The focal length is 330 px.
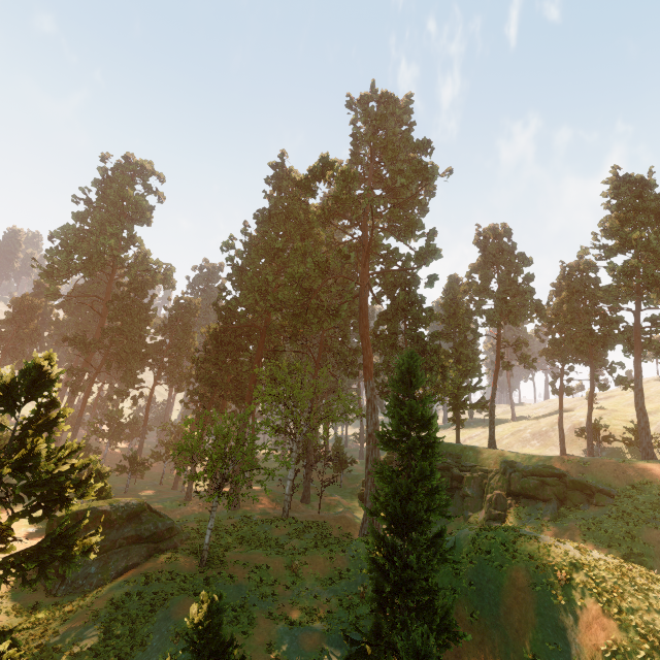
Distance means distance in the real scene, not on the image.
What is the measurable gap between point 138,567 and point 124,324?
3732 centimetres

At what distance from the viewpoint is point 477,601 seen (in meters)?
18.8

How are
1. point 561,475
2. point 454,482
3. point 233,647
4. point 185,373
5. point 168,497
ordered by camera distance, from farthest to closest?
point 185,373, point 168,497, point 454,482, point 561,475, point 233,647

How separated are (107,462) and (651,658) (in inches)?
2579

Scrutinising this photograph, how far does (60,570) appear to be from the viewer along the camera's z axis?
41.7 ft

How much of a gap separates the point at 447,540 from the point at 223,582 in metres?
15.6

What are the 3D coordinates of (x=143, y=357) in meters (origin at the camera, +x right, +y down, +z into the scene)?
(-29.00, 4.26, 51.41)

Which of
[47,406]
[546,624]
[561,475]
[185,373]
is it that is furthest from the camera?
[185,373]

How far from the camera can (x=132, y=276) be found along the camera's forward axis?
170 feet

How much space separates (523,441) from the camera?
53344 mm

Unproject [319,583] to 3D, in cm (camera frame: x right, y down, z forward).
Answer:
(-75, 1753, 2284)

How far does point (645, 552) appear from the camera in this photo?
21125 millimetres

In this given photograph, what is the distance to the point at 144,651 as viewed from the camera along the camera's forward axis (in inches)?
620

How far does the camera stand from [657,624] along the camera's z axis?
14.5 metres

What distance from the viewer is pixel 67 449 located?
46.8 ft

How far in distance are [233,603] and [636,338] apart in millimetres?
41667

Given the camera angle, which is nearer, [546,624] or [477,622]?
[546,624]

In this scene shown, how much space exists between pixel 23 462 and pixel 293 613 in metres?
17.1

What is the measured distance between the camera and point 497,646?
17.3 meters

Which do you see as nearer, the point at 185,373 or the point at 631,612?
the point at 631,612

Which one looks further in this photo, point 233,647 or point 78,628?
point 78,628

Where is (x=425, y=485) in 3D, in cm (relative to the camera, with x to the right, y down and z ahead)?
(521, 848, 1803)

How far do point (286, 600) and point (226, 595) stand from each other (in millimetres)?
3901
